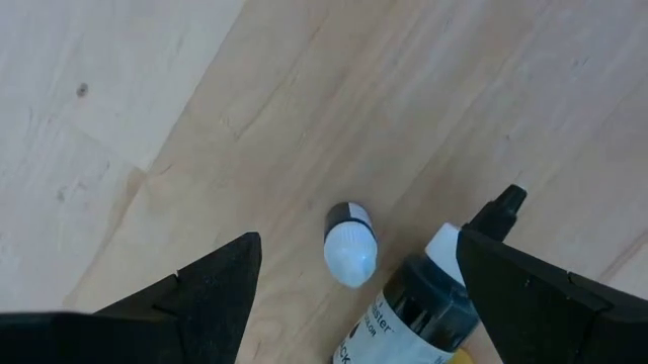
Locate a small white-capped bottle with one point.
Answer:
(350,243)

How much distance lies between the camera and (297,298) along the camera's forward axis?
14.8cm

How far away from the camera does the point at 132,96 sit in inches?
5.05

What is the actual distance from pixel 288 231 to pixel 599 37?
139mm

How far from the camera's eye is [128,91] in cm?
12.8

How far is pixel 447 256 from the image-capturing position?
114mm

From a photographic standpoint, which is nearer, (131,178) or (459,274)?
(459,274)

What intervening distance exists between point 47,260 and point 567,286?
0.195m

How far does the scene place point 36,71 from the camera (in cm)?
12.7

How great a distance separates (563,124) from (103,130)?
0.182 m

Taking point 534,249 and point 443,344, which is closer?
point 443,344

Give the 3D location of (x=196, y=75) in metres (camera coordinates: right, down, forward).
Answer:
(-0.050, -0.042, 0.126)

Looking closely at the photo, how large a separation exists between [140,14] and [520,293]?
0.499 ft

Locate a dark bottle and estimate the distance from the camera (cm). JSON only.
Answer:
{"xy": [411, 313], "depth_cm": 11.5}

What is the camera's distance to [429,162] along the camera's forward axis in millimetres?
131

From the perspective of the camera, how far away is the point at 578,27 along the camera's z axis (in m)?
0.117

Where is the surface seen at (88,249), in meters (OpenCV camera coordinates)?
(-0.107, 0.029, 0.145)

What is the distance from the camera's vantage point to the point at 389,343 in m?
0.116

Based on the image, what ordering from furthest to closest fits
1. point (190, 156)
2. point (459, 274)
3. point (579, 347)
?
point (190, 156) → point (459, 274) → point (579, 347)
